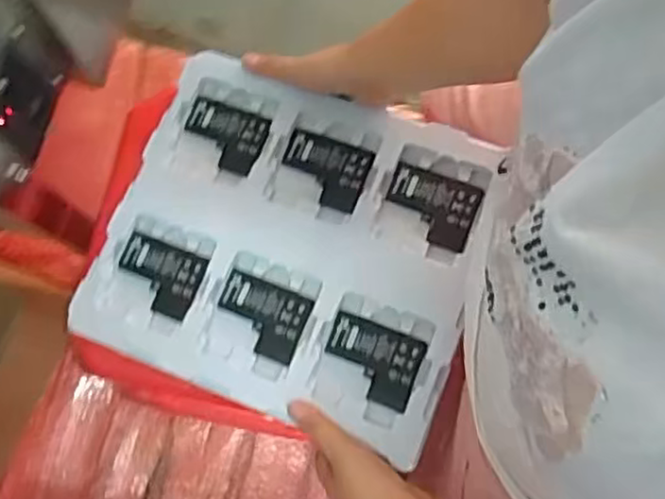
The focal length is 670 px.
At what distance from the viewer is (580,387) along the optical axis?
229 millimetres

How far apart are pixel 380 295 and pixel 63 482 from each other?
73.1cm

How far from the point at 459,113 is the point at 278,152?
7.93 inches

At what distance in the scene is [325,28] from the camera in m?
1.233

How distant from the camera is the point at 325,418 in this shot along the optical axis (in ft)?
1.735

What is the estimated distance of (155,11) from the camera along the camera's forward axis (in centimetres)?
116.5

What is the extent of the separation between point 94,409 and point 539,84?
0.954 meters

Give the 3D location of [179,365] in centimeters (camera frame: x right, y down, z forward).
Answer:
(-12.9, 9.7, 56.4)

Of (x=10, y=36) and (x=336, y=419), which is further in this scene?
(x=336, y=419)

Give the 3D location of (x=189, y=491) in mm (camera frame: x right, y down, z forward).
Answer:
(-227, 384, 1066)

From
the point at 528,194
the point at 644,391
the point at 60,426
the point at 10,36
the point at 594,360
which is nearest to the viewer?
the point at 644,391

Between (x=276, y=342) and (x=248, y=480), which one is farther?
(x=248, y=480)

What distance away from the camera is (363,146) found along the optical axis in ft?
1.951

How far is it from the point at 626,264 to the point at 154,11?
111.7cm

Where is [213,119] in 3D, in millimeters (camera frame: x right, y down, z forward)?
(-109, -119, 619)

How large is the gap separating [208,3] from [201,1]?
0.012 metres

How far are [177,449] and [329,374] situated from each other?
620 millimetres

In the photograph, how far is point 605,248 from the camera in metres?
0.214

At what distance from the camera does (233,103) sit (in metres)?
0.621

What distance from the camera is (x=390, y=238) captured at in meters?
0.571

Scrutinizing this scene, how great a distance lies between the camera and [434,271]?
1.829 ft

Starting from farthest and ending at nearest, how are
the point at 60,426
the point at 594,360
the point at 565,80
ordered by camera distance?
the point at 60,426, the point at 565,80, the point at 594,360

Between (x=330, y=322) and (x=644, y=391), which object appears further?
(x=330, y=322)
